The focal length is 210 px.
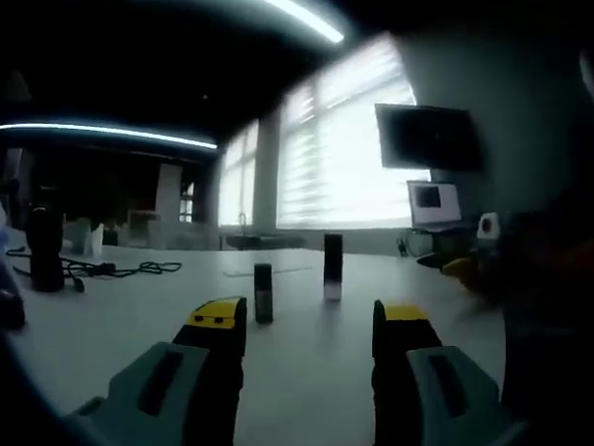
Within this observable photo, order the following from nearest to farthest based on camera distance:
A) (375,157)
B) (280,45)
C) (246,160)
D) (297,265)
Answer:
(297,265) → (375,157) → (280,45) → (246,160)

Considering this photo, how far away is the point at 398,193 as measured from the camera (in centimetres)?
136.7

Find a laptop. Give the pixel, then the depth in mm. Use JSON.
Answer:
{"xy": [432, 203], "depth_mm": 938}

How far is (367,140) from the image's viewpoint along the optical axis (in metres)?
1.570

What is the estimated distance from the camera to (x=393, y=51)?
1255 mm

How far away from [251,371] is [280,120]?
2.887 meters

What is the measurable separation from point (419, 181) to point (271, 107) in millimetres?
2602

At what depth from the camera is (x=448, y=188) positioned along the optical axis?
95.4 cm

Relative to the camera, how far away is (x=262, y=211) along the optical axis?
280.8cm

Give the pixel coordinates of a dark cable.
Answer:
[107, 269]

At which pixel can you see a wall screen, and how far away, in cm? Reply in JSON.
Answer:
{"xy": [429, 137], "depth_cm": 86.1}

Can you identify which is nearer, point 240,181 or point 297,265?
point 297,265

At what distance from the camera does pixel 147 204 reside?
3.891 metres

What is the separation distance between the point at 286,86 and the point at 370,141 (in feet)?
5.903

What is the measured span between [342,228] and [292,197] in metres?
0.787

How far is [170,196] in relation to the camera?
4.292 m

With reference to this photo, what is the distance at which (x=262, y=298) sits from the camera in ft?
0.866

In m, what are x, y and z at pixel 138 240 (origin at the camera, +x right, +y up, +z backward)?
(-1.530, -0.187, -1.597)

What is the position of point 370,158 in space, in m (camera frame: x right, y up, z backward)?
(0.591, 0.512, -1.550)

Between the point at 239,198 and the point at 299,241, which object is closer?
the point at 299,241
